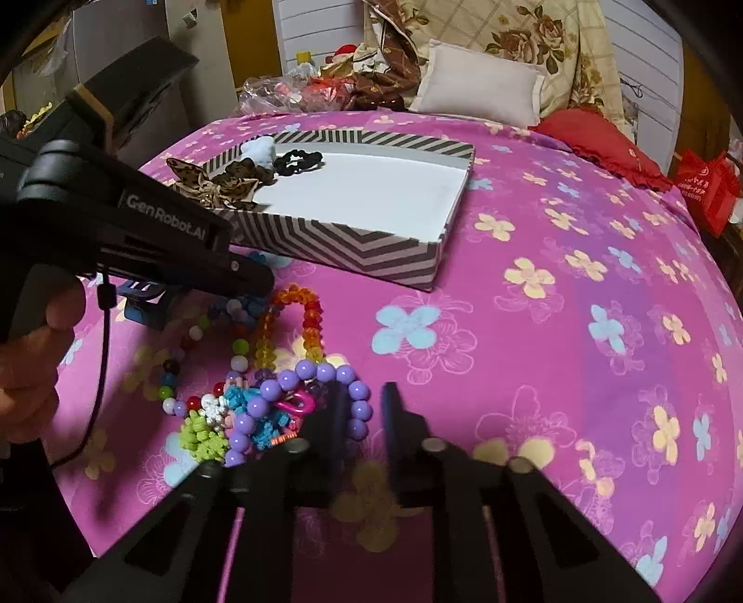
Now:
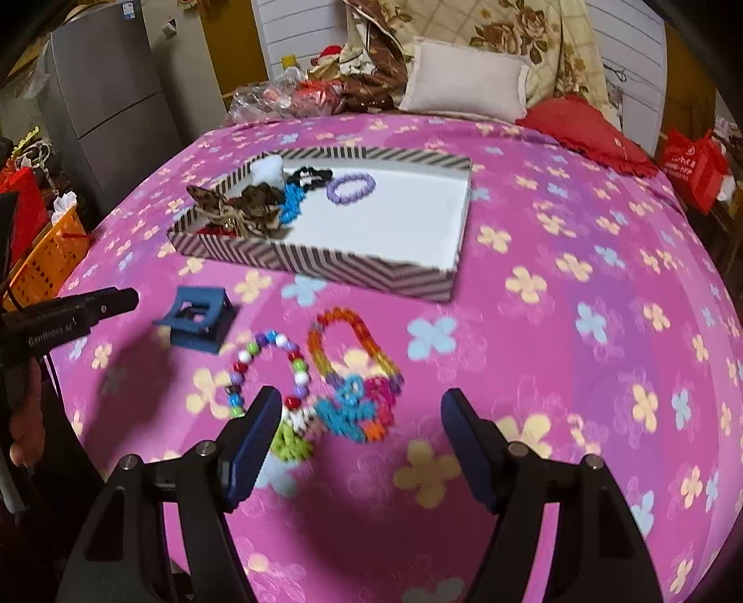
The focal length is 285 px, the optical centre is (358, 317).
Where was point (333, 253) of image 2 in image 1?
[296, 220]
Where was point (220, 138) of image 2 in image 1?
[225, 126]
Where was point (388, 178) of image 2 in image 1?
[382, 163]
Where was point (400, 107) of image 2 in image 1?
[411, 108]
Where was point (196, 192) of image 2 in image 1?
[176, 165]
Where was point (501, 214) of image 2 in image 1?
[504, 204]
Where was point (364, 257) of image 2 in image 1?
[330, 225]
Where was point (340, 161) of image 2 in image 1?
[334, 145]
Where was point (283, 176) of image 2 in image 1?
[272, 157]
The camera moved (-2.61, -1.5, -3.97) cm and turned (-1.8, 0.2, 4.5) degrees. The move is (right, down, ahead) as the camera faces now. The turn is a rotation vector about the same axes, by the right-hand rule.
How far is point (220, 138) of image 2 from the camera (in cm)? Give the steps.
In image 1: (225, 126)
Lens distortion: too large to triangulate
Depth by eye ~ 67.0 cm
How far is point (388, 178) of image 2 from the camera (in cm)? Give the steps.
In image 1: (382, 163)
Lens distortion: too large to triangulate
Depth by eye ~ 34.3 cm
